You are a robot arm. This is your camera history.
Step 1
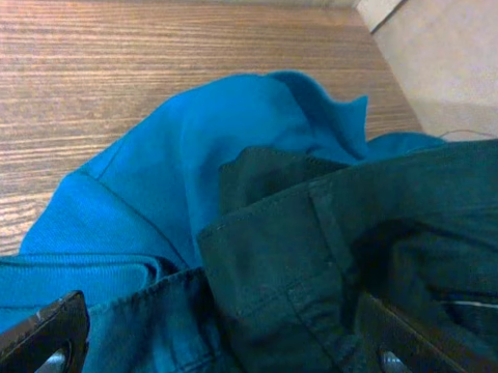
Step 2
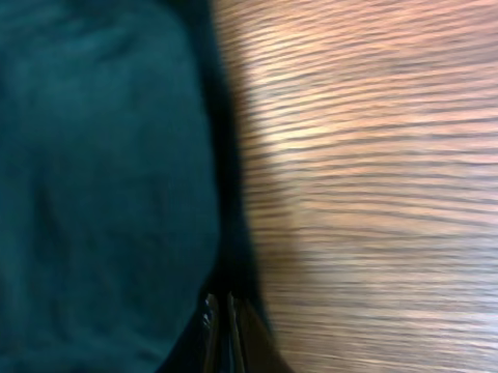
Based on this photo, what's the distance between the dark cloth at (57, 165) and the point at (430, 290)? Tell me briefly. roughly 16.0 cm
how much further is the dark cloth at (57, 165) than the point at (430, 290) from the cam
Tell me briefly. About 4.9 cm further away.
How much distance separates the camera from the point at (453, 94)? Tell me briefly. Roughly 9.6 cm.
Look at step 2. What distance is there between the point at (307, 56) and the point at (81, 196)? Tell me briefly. About 11.6 cm.
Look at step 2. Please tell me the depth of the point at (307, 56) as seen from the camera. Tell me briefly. I'd estimate 10.7 cm.
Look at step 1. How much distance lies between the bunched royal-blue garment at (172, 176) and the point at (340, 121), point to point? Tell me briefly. Somewhere around 10.9 cm.
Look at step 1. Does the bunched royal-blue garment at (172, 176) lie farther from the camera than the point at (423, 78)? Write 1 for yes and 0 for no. 0
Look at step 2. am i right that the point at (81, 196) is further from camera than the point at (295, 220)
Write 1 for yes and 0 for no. 1
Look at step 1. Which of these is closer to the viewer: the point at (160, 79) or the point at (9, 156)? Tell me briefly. The point at (9, 156) is closer.
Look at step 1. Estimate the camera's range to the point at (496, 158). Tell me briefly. Around 17.8 cm.
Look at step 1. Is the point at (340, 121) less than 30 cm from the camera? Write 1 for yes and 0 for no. 1
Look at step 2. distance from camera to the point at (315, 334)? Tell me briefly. Looks like 11.9 cm.
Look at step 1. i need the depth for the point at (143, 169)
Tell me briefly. About 17.8 cm.
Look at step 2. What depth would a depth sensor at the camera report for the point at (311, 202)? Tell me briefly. Somewhere near 11.3 cm.
